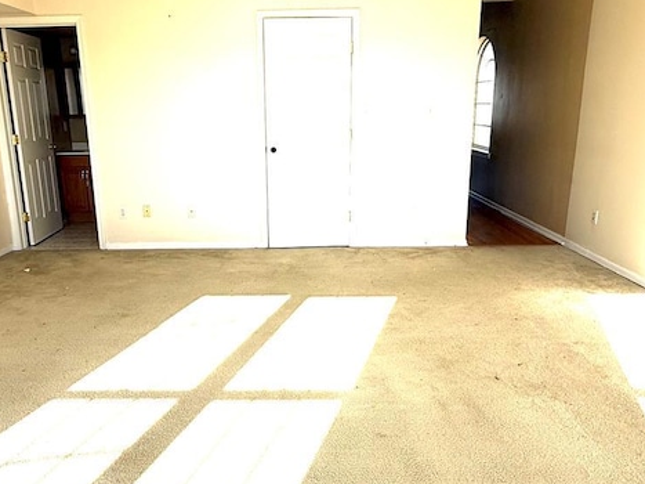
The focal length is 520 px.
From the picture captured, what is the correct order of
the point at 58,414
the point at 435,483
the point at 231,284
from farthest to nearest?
the point at 231,284 > the point at 58,414 > the point at 435,483

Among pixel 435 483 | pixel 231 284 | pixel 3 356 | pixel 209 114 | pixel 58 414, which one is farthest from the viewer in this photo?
pixel 209 114

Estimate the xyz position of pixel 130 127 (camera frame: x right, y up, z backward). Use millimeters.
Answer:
(-1789, 1062, -4695)

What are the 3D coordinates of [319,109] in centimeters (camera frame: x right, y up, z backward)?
(-3, 121, -472)

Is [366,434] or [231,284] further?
[231,284]

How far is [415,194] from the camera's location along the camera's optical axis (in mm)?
4920

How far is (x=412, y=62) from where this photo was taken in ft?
15.3

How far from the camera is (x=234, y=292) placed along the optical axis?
3.79 meters

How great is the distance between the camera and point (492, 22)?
6.79 m

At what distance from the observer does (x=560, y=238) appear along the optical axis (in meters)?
5.16

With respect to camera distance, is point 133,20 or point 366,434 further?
point 133,20

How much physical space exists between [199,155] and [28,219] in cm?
185

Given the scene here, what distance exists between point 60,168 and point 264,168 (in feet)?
8.79

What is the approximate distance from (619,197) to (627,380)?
6.90 ft

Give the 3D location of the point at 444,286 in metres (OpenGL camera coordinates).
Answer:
(0.89, -0.33, -3.92)

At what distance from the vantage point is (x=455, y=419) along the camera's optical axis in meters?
2.28

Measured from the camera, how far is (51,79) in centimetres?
597

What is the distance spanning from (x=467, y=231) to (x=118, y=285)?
3561 mm

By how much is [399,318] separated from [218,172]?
7.78 feet

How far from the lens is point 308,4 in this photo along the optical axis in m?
4.51

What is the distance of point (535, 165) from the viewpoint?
5685 millimetres

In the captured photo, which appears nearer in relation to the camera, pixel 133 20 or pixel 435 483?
pixel 435 483

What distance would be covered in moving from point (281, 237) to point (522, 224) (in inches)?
109
